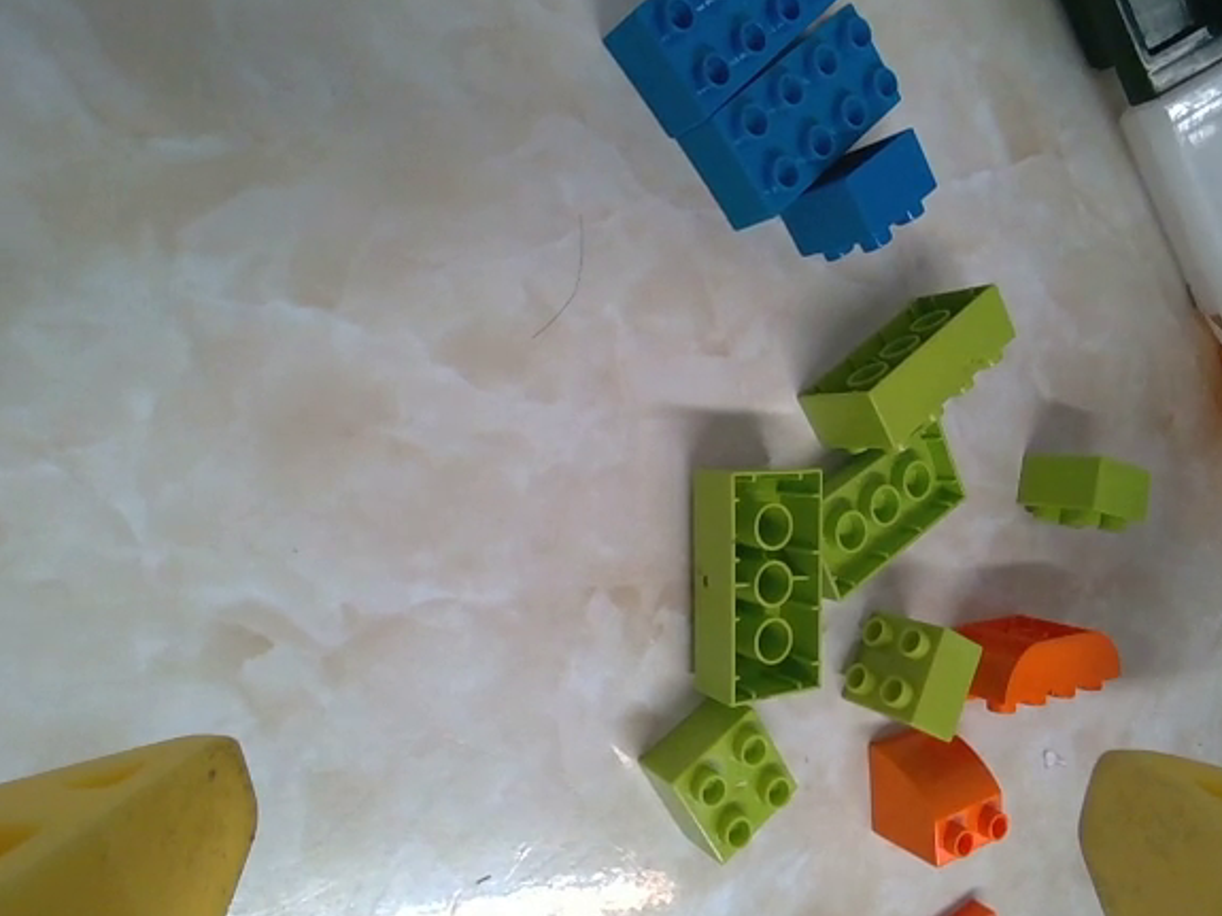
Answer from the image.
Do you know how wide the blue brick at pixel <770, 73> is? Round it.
3cm
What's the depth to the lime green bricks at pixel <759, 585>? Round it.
24cm
